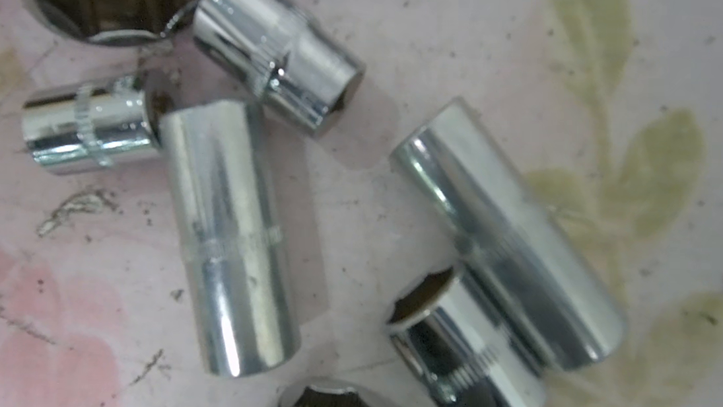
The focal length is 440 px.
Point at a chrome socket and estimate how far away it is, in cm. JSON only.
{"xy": [259, 35], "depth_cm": 7.7}
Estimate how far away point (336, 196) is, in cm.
9.4
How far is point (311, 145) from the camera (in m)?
0.094
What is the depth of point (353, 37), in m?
0.090
